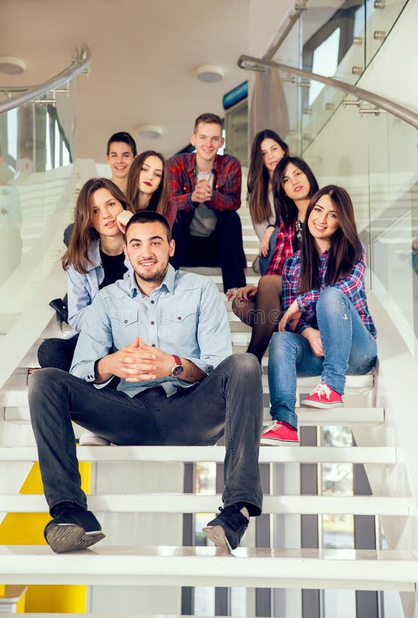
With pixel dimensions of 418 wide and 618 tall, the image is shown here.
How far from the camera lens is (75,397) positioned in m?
2.08

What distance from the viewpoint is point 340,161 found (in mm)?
4086

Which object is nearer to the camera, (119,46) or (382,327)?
(382,327)

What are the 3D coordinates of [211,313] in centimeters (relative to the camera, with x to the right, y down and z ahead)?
(1, 1, 236)

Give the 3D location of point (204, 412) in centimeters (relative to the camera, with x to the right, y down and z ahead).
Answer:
(-1, 31, 213)

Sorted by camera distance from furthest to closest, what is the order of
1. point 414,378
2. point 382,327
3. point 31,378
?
point 382,327 → point 414,378 → point 31,378

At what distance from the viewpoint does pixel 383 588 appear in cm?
180

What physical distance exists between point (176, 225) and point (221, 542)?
1.99 m

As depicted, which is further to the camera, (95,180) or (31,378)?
(95,180)

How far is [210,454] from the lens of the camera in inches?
85.2

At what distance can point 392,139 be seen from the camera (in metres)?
3.21

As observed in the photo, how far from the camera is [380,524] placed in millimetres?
2564

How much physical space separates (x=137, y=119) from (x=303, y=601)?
21.3ft

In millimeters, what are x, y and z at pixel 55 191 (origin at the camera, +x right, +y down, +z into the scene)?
(-854, -653, 4008)

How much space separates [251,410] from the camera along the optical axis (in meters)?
1.93

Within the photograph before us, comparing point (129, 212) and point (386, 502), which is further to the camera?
point (129, 212)

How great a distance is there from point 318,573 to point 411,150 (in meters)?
1.83

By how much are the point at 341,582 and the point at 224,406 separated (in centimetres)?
58

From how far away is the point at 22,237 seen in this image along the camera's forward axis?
3.22 meters

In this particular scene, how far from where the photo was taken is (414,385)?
7.88ft

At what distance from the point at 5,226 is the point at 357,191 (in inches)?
69.2

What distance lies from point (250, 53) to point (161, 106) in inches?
104

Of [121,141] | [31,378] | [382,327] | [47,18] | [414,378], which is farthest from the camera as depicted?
[47,18]
